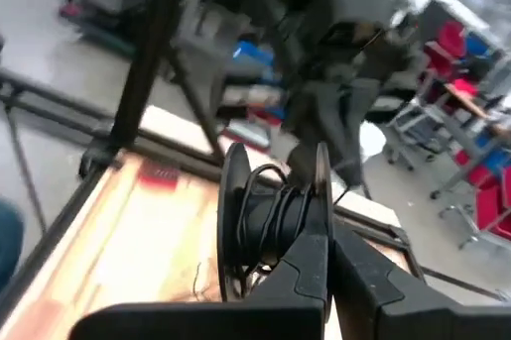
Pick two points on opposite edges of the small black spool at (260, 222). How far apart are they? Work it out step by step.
Actual span: about 3.8 cm
Endpoints: (217, 222), (329, 222)
Span in the image = 329 - 217 = 112 px
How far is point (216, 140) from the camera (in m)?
0.62
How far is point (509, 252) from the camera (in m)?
3.52
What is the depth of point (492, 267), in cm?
303.8
